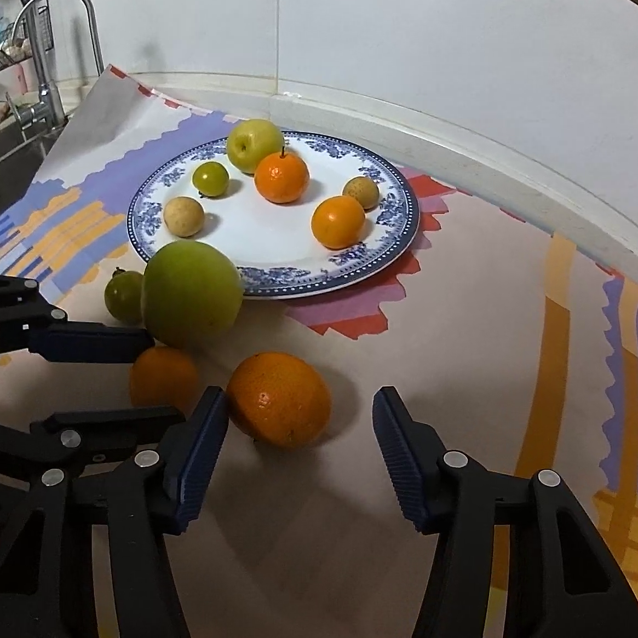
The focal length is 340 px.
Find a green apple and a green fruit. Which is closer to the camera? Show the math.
Green apple: pixel (251, 139), depth ≈ 24.7 cm
Green fruit: pixel (193, 293), depth ≈ 13.2 cm
Compare the depths: 13.2 < 24.7
Closer: green fruit
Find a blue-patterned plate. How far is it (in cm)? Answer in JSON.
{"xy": [266, 239], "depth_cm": 22.3}
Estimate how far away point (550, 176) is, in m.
0.216
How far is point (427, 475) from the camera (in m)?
0.069
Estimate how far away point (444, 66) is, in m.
0.212
